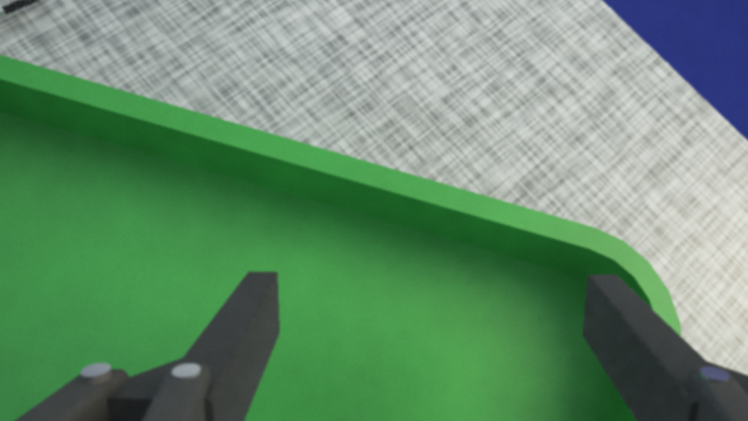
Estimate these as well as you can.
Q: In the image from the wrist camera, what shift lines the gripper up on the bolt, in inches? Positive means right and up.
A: (-6, 3)
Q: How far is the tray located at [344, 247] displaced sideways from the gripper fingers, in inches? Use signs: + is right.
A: -1
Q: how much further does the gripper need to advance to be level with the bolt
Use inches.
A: 3
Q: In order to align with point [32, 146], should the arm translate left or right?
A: left
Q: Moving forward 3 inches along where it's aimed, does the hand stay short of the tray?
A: No
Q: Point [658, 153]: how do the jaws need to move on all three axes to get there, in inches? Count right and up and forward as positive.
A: (4, 1, 4)
